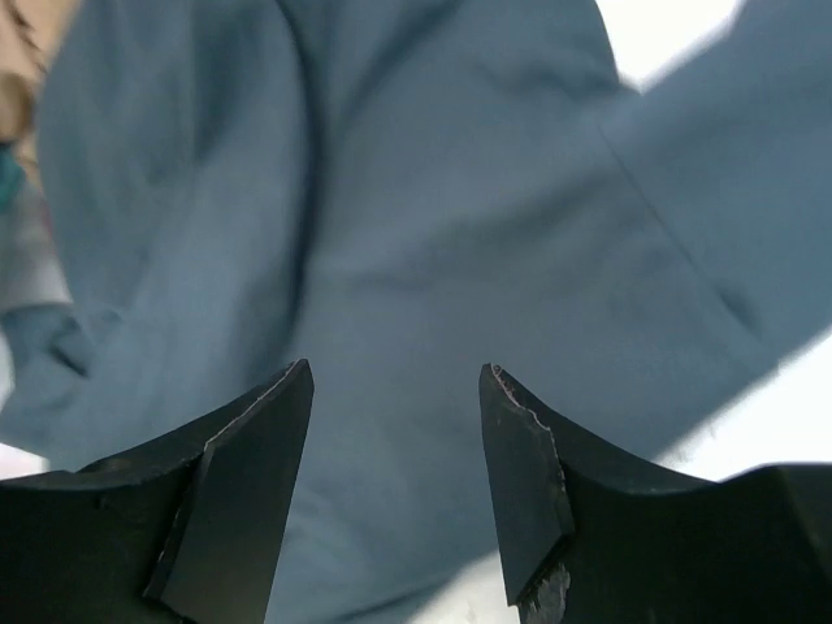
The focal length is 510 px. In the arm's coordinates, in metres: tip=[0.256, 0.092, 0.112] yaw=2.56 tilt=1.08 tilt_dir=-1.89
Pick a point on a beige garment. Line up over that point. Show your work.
Beige garment: pixel (33, 25)
Where the gripper would land: (492, 381)
Offset right in the image ≈ -0.269 m
Offset up in the image ≈ 0.216 m
Image right, in the arm's axes = (cos(yaw), sin(yaw)) = (cos(2.56), sin(2.56)) = (-0.836, 0.549)
Image up, in the arm's axes = (-sin(yaw), cos(yaw)) = (-0.549, -0.836)
Move = offset right × image right + offset up × image up = -0.269 × (-0.836, 0.549) + 0.216 × (-0.549, -0.836) = (0.106, -0.328) m
Goal = tip + move = (0.256, 0.092) + (0.106, -0.328) = (0.362, -0.236) m
Distance to move = √(0.106² + (-0.328)²) = 0.345 m
Already lined up (within 0.02 m)? 0.345 ≥ 0.02, so no
